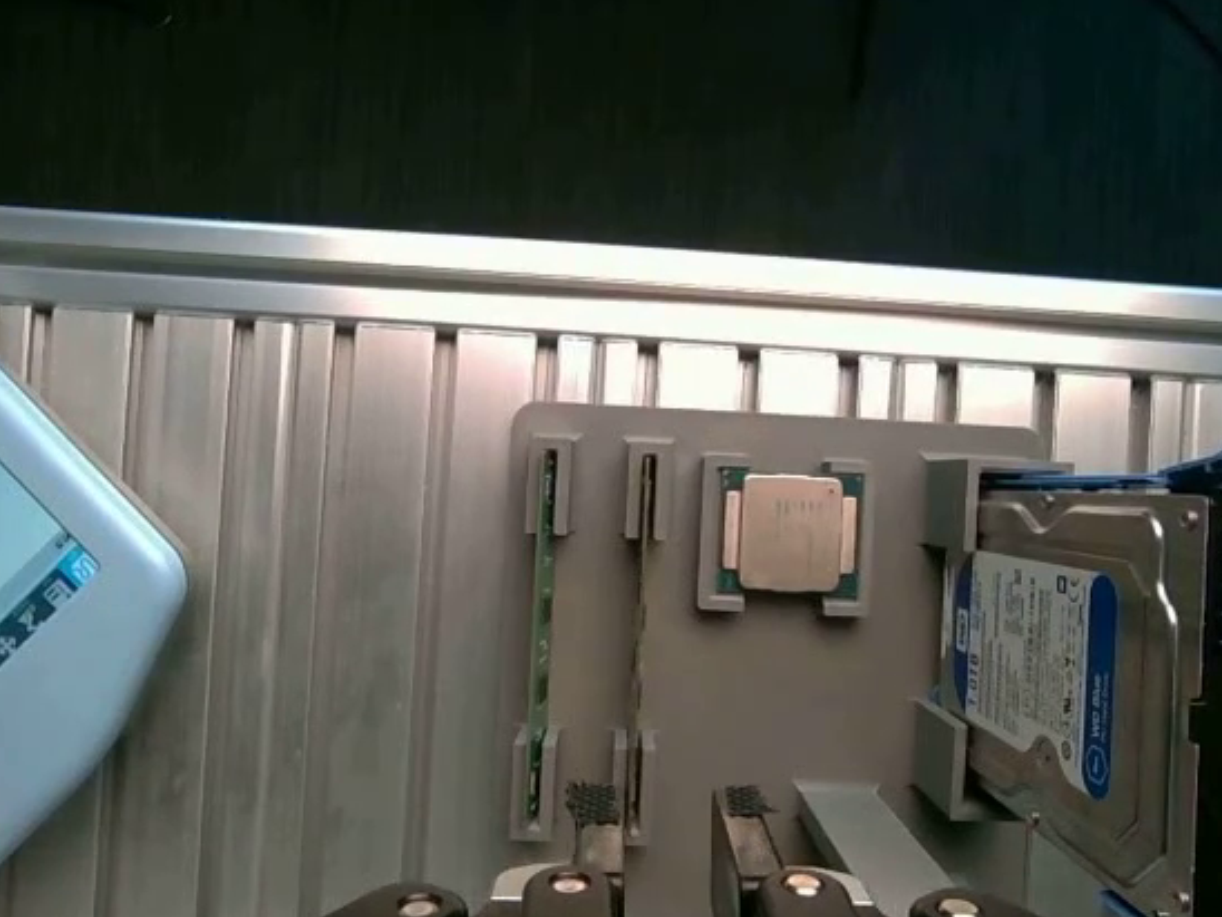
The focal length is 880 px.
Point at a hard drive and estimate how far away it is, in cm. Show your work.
Position in the image: (1127, 730)
Opposite edges: (1108, 884), (1124, 491)
Span in the image = sqrt((1124 - 1108)**2 + (884 - 491)**2) = 393 px
Actual span ~ 10.0 cm
Depth = focal length * actual span / span in the image = 880 * 10.0 / 393 = 22.4 cm
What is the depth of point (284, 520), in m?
0.344
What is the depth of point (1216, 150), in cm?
123.9
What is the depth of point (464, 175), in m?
1.188
